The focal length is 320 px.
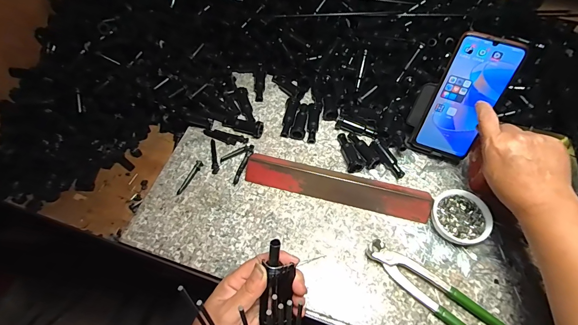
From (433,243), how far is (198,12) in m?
0.53

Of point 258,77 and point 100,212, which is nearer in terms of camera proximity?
point 100,212

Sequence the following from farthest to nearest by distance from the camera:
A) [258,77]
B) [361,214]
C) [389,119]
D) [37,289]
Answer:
[37,289]
[258,77]
[389,119]
[361,214]

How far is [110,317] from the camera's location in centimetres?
117.0

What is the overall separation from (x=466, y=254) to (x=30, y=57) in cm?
70.3

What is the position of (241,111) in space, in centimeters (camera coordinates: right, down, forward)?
(-7.9, -8.6, 53.9)

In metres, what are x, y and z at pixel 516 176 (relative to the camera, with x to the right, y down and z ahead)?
(0.241, 0.015, 0.341)

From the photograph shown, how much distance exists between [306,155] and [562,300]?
0.33m

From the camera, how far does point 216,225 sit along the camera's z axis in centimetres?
43.9

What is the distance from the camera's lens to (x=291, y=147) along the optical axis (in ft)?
1.66

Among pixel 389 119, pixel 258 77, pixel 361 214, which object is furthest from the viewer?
pixel 258 77

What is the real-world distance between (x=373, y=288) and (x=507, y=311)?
0.525 ft

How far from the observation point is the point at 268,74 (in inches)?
22.73

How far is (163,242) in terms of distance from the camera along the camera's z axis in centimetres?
42.9

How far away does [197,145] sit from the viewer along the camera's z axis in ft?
1.67

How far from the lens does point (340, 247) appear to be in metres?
0.42

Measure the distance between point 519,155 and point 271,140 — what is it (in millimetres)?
323

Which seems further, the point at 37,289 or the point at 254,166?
the point at 37,289

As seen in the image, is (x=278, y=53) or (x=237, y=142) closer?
(x=237, y=142)

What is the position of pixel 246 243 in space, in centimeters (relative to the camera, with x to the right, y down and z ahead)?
(-5.7, 10.8, 42.8)

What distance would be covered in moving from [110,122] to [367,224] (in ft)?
1.46

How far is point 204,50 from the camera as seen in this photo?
554 millimetres

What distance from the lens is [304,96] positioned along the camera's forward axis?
0.56 meters
